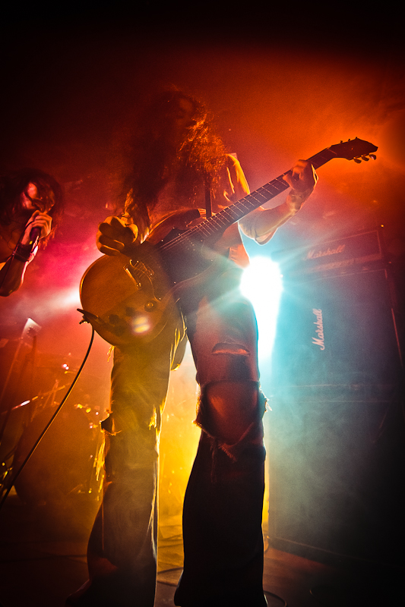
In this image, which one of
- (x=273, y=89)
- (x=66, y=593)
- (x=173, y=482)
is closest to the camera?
(x=66, y=593)

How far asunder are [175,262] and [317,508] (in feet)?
5.61

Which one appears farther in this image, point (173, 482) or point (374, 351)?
point (173, 482)

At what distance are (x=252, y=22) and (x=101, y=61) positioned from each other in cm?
108

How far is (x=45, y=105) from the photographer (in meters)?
2.25

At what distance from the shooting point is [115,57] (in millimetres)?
2033

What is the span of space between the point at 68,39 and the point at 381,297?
2.76 m

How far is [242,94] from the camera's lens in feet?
7.04

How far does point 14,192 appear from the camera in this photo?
8.29 ft

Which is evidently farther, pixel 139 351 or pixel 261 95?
pixel 261 95

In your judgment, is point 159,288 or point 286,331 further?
point 286,331

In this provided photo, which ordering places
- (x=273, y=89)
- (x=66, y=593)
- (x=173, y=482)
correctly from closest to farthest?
(x=66, y=593) < (x=273, y=89) < (x=173, y=482)

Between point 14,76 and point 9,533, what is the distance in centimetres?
335

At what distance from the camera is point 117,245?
1102 mm

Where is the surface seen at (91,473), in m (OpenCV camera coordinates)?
(-0.94, 1.45, 2.40)

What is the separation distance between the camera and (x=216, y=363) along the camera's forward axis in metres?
0.96

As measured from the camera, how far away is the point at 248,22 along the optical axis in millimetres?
1831

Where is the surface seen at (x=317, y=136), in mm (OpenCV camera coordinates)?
(965, -1393, 2363)

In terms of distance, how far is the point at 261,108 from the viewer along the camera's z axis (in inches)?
87.2

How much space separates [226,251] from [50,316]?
8.00 ft

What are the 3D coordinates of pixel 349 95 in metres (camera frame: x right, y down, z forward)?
(1.09, -1.53, 2.09)

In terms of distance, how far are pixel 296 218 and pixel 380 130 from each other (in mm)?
997

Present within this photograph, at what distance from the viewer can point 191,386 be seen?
325cm
